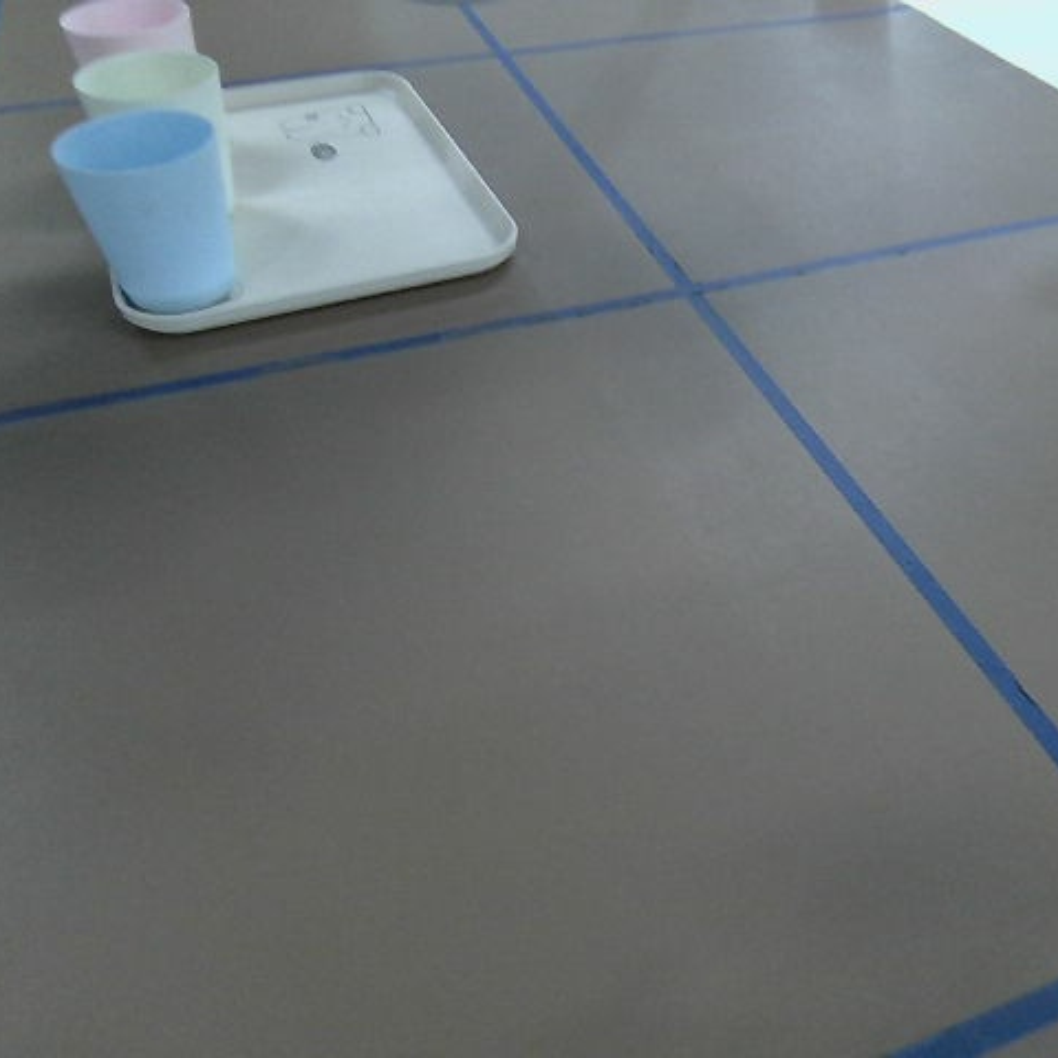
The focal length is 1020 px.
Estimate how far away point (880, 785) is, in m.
0.343
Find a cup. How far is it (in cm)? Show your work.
Pixel: (139, 170)
Opposite edges: (128, 114), (162, 312)
Span in pixels = √((162 − 128)² + (312 − 114)²) = 201 px
True span ≈ 10.0 cm
Distance = focal length × true span / span in pixels = 1020 × 10.0 / 201 = 50.7 cm
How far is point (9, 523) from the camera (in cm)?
42.6
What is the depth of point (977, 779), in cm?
34.6
